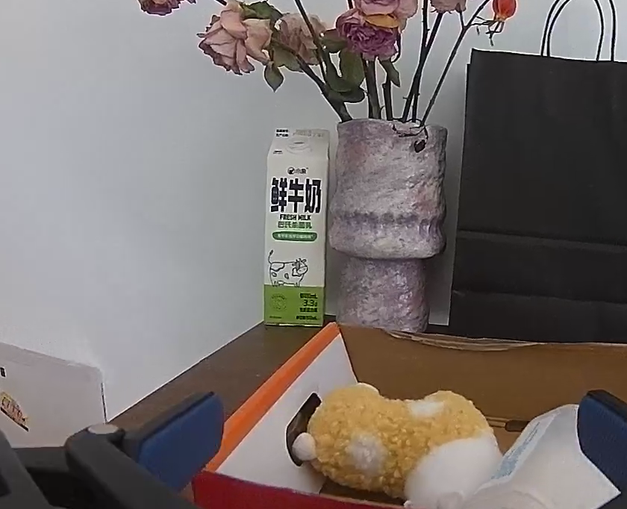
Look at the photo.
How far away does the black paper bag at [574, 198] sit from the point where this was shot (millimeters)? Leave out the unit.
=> 540
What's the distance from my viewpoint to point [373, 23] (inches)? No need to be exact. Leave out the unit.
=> 19
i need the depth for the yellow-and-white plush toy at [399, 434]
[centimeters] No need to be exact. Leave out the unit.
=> 28
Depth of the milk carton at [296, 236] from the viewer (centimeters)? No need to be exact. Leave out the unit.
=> 66
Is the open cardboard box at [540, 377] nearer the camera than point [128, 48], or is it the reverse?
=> open cardboard box at [540, 377]
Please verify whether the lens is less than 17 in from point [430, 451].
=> Yes
